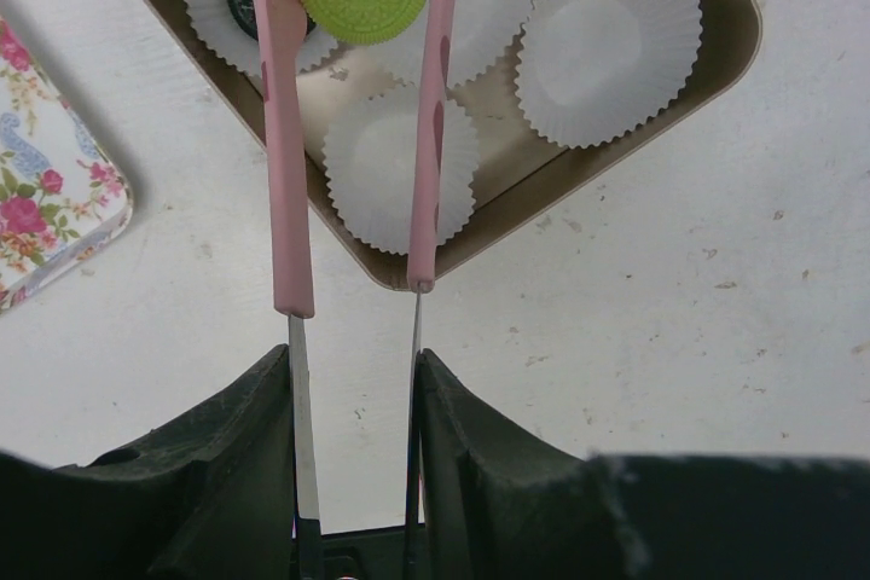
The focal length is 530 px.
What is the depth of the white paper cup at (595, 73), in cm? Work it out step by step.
True size ≈ 7.2 cm
Endpoints: (518, 73), (689, 73)
Size in pixels = 689 - 518 = 171 px
Distance = focal length · true size / size in pixels = 530 · 7.2 / 171 = 22.3 cm
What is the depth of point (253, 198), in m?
0.29
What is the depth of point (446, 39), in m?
0.16
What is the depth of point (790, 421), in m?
0.33
